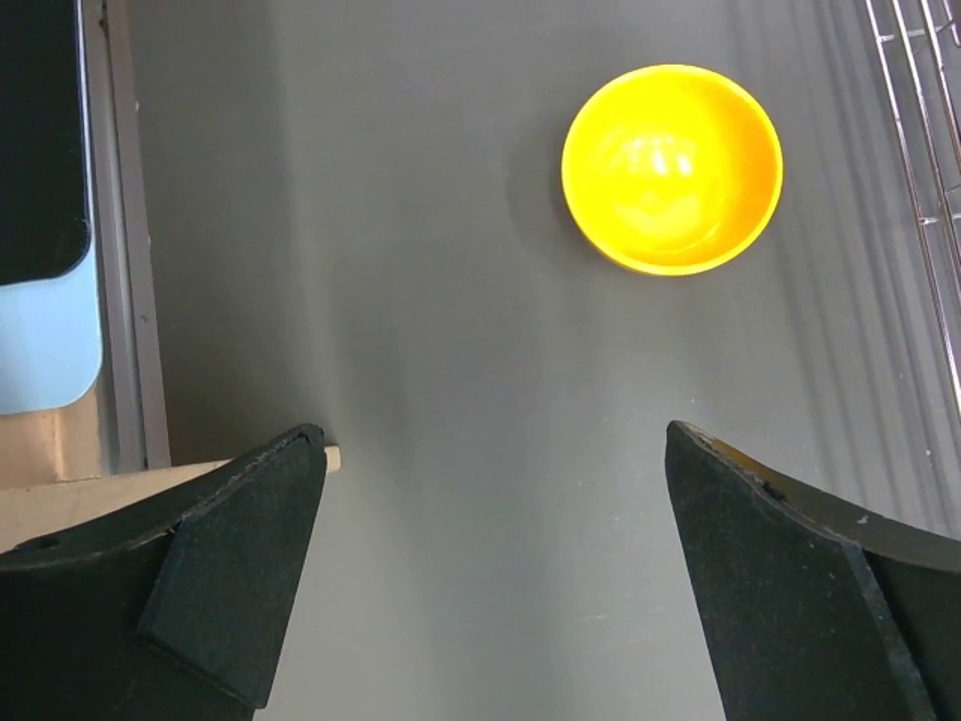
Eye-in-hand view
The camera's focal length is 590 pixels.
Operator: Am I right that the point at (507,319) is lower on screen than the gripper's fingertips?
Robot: No.
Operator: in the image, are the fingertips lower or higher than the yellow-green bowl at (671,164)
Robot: The fingertips are lower in the image.
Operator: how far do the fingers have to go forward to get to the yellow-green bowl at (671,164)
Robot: 22cm.
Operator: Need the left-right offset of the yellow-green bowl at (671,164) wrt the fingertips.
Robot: Should be 10cm right.
